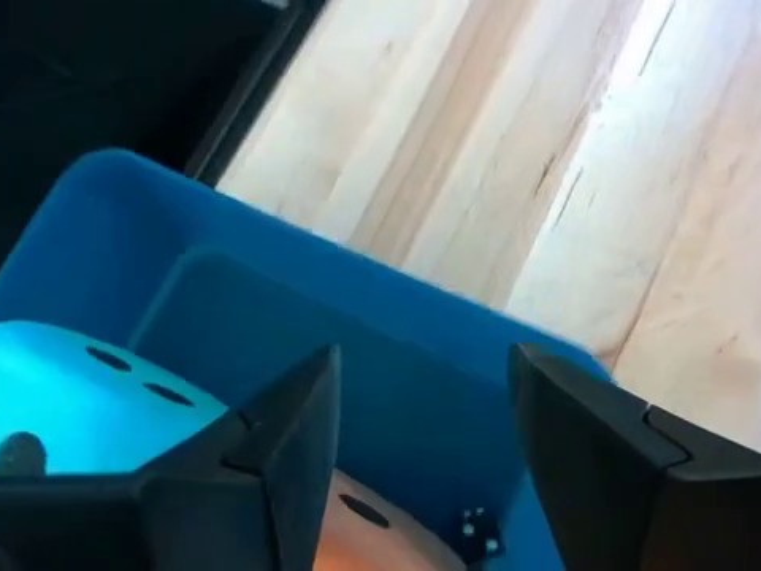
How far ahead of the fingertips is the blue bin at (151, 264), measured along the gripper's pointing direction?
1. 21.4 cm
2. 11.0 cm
2. 11.0 cm
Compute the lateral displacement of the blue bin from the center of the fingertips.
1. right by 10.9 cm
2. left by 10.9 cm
2. left by 10.9 cm
